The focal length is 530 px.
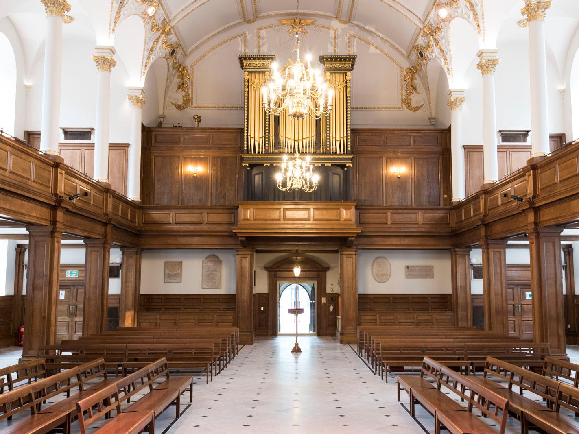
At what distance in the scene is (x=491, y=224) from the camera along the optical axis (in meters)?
13.8

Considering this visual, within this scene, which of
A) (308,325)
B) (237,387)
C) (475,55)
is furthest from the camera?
(308,325)

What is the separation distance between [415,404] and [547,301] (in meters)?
4.65

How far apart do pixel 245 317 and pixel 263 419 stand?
9276 millimetres

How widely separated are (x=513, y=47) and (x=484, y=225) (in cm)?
770

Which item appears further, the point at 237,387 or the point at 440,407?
the point at 237,387

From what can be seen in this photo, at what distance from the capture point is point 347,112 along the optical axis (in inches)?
709

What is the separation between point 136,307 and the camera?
16864mm

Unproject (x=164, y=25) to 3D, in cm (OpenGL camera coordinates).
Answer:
(-398, 613, -1712)

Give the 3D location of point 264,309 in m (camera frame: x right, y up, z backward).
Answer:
(-0.91, -3.38, -19.41)

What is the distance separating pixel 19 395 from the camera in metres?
5.46

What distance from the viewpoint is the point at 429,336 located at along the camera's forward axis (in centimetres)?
1217

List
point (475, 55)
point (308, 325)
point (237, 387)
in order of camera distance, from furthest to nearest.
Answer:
point (308, 325) → point (475, 55) → point (237, 387)

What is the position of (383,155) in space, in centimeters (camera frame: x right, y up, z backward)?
(340, 225, -1923)

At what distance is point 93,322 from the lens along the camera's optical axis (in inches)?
544

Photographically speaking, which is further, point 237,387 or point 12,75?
point 12,75

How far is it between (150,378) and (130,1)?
36.1ft

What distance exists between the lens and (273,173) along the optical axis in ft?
58.4

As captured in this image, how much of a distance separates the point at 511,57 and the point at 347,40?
596cm

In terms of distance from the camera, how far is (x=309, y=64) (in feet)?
36.6

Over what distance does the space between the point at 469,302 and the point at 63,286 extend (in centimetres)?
1344

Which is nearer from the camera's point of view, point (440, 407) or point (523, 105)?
point (440, 407)

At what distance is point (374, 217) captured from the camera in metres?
17.1
